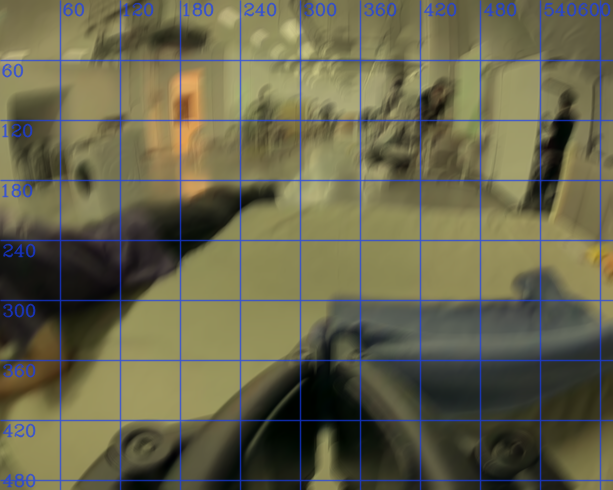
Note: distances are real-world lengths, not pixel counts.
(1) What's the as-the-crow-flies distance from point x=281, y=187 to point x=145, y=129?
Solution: 5.30 metres or so.
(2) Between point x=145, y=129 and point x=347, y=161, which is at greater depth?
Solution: The more distant is point x=145, y=129.
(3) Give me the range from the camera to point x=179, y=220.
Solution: Its depth is about 0.72 metres.
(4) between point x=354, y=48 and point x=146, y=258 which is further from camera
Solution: Point x=354, y=48.
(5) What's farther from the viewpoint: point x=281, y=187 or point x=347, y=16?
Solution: Point x=347, y=16 is more distant.
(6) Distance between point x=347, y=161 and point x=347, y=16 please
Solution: Just about 4.87 metres.
